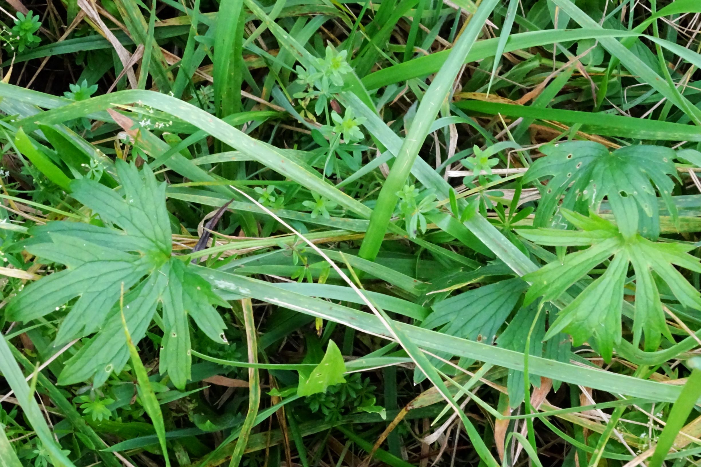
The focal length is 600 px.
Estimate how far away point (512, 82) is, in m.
0.312
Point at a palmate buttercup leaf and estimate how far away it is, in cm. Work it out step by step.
Location: (113, 273)
Edge pixels: (86, 179), (176, 385)
Size in pixels = √((176 − 86)² + (385 − 179)²) = 225 px
True size ≈ 7.9 cm
Distance from the camera = focal length × true size ÷ size in pixels = 600 × 7.9 ÷ 225 = 21.1 cm
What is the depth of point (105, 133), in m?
0.301
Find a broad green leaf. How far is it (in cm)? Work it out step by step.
Location: (445, 343)
Edge pixels: (207, 276), (673, 399)
Size in pixels = √((673 − 207)² + (399 − 276)²) = 482 px
True size ≈ 18.6 cm
Distance from the camera = focal length × true size ÷ size in pixels = 600 × 18.6 ÷ 482 = 23.2 cm
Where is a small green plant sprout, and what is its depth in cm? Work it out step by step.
Location: (345, 399)
Edge pixels: (308, 405), (373, 395)
Size in pixels = √((373 − 308)² + (405 − 395)²) = 66 px
True size ≈ 3.1 cm
Distance from the camera = focal length × true size ÷ size in pixels = 600 × 3.1 ÷ 66 = 28.2 cm
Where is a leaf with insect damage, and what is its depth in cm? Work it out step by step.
Location: (606, 181)
Edge pixels: (523, 176), (672, 187)
Size in pixels = √((672 − 523)² + (187 − 176)²) = 149 px
True size ≈ 5.9 cm
Distance from the camera = focal length × true size ÷ size in pixels = 600 × 5.9 ÷ 149 = 23.8 cm
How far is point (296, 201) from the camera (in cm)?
26.8
